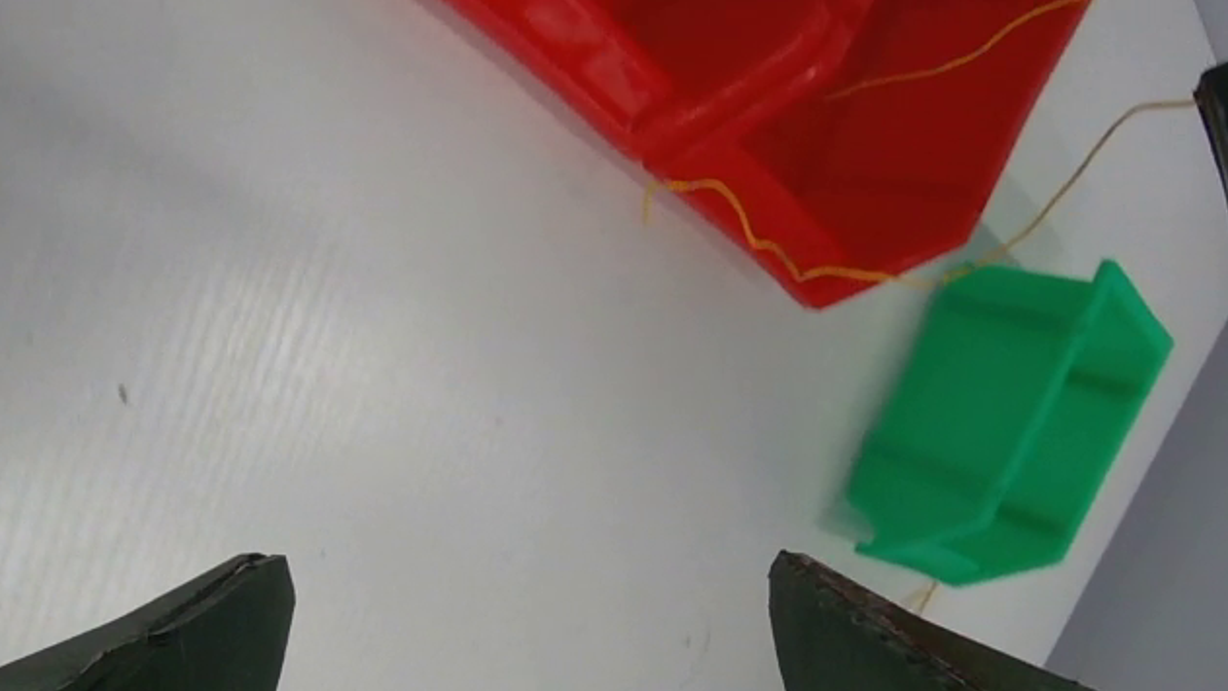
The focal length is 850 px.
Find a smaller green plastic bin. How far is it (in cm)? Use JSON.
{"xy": [1042, 349], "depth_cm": 41.2}
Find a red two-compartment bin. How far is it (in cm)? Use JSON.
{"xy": [709, 76], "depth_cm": 26.0}
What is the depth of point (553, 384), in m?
0.335
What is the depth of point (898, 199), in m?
0.337
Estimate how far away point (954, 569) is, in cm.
49.7
